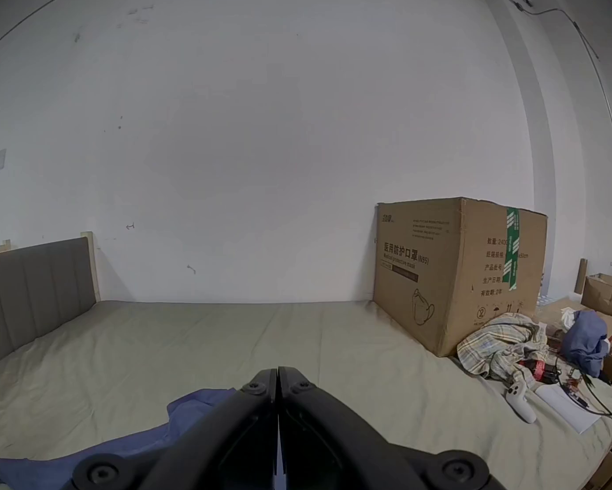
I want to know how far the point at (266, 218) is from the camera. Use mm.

1143mm

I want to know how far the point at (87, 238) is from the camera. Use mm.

961mm

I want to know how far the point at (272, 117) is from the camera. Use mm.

1088mm

